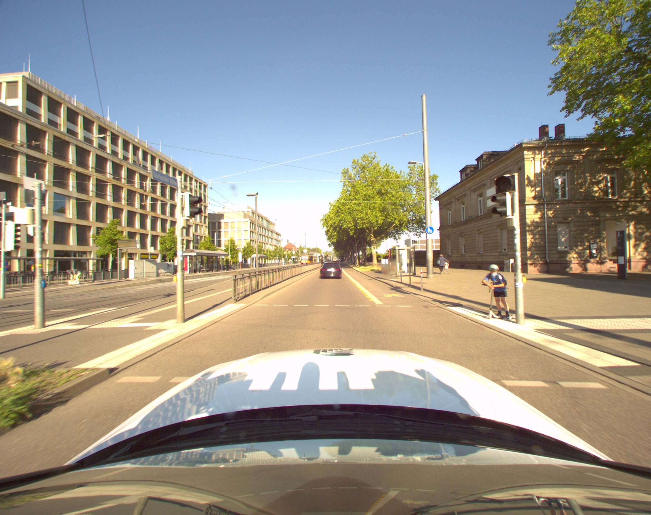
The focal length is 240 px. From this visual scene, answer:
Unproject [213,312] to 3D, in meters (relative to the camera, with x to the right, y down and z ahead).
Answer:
(-3.34, 1.59, 6.97)

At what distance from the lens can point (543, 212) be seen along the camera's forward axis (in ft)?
60.4

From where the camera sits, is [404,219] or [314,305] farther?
[404,219]

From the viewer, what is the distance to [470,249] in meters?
26.6

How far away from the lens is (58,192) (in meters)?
32.1

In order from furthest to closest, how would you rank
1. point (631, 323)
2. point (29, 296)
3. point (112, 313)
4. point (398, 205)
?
point (398, 205) > point (29, 296) > point (112, 313) > point (631, 323)

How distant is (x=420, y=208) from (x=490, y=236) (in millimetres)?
15117

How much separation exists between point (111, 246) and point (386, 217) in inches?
1499

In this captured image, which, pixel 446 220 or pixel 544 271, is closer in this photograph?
pixel 544 271

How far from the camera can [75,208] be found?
112ft

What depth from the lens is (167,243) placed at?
1696 inches

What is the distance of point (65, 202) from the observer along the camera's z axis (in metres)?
33.2

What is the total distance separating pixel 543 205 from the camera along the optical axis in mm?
18402

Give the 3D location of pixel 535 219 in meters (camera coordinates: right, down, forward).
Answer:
(15.54, -2.75, 18.45)

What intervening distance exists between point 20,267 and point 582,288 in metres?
50.0

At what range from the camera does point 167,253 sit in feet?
143

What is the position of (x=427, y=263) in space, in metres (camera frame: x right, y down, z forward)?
(15.72, 1.20, 39.11)

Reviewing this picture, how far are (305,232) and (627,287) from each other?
24714mm

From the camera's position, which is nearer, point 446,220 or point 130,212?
point 446,220

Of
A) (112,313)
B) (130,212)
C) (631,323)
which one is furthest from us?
(130,212)

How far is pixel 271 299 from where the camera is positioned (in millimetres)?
9352

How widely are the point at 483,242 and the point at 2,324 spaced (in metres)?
30.7

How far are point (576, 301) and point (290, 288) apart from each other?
1156cm
